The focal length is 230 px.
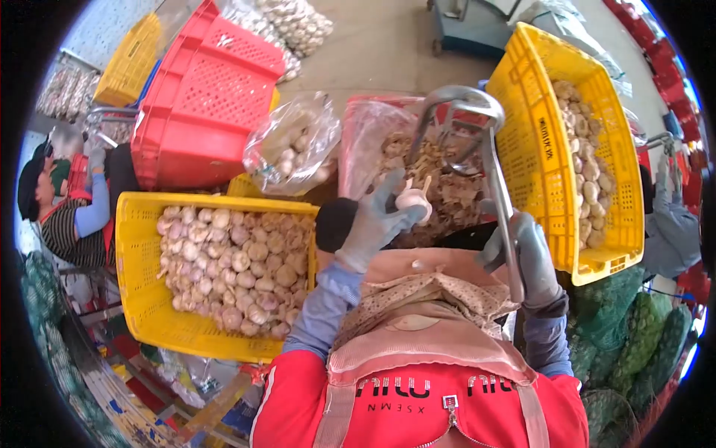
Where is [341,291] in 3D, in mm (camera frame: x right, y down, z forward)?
(-41, 106, 335)

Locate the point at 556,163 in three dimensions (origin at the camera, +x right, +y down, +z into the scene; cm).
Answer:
(37.4, -11.5, 33.1)

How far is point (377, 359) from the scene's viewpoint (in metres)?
0.238

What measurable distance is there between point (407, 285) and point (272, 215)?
413 mm

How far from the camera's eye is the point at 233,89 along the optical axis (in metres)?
0.412

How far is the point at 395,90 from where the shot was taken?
36.30 inches

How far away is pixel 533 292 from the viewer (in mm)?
246

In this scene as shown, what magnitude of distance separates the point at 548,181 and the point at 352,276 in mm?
432

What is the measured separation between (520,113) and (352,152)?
17.89 inches

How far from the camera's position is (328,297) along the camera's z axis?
0.342m

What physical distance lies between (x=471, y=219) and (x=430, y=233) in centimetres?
13.7

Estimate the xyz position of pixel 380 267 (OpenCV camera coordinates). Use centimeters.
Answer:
(2.5, 9.2, 45.2)

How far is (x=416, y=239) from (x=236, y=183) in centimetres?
59.2

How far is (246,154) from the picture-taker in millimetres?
411

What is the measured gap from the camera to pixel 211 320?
53.1 cm

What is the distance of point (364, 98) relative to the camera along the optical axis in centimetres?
58.7

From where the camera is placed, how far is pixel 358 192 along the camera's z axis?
0.644 m
